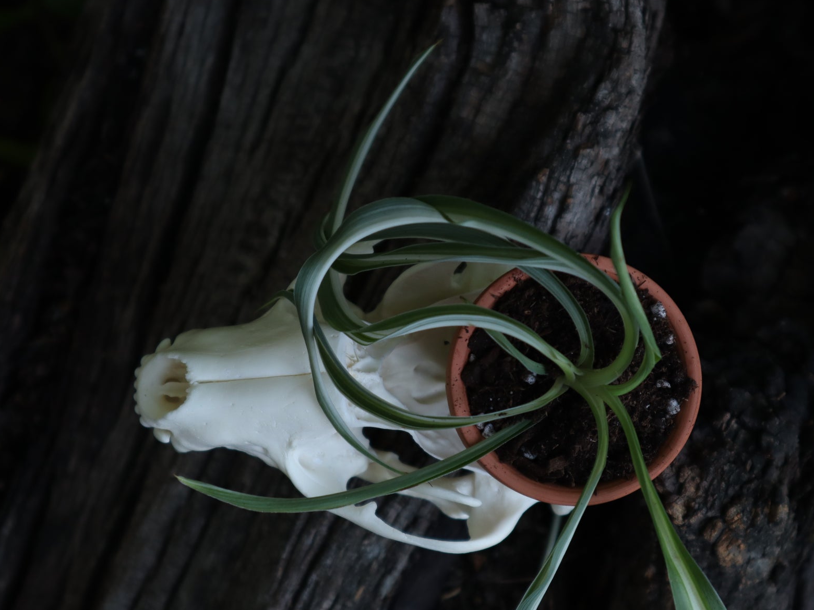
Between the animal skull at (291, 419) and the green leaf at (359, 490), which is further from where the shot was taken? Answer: Probably the animal skull.
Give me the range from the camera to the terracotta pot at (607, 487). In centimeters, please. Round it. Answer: About 24 centimeters.
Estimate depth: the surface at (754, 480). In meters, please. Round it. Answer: Around 0.28 meters.
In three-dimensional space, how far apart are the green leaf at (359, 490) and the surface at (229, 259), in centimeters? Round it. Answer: About 16 centimeters apart.
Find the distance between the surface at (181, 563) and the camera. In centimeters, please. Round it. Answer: About 34 centimeters from the camera.
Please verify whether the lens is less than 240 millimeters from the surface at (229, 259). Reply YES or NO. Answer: NO.
